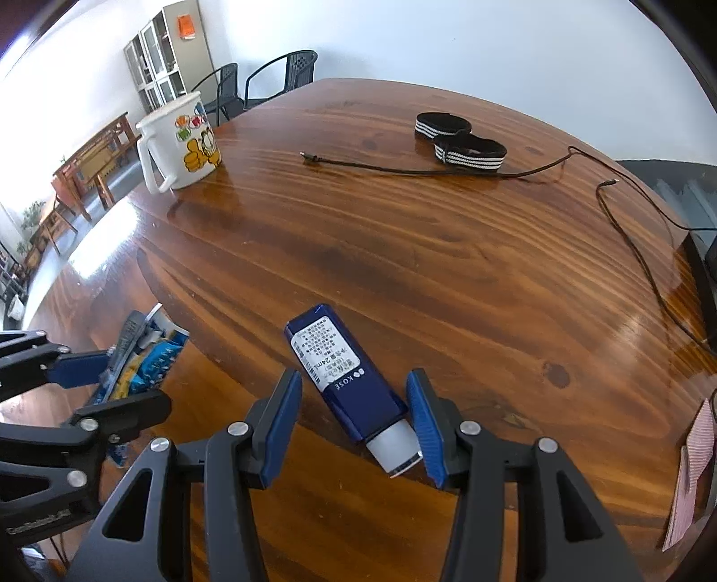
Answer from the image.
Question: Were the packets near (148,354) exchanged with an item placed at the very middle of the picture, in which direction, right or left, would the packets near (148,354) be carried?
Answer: right

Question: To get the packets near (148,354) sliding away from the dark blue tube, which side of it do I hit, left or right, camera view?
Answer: right

